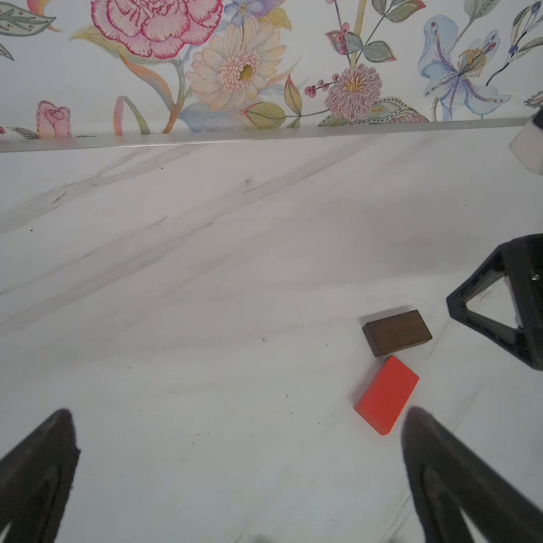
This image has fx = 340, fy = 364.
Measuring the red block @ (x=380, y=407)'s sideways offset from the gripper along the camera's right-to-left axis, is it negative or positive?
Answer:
Negative
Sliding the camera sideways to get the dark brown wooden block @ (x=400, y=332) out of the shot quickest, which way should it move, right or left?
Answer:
Left
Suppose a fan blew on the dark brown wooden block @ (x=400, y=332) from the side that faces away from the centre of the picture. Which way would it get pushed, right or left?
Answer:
Left
